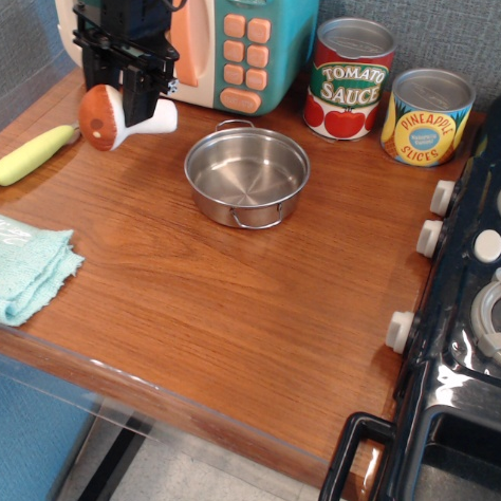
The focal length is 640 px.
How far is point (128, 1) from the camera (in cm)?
43.2
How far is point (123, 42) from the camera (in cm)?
45.2
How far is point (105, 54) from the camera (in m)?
0.480
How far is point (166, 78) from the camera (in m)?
0.452
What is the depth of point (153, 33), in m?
0.464
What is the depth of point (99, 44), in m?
0.479
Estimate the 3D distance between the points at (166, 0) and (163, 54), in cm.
4.7
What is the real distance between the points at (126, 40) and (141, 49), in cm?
1.3
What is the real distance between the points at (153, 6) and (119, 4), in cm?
2.6
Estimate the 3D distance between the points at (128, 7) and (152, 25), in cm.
3.0
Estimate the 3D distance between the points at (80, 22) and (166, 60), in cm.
9.3
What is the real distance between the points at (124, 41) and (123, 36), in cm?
0.4
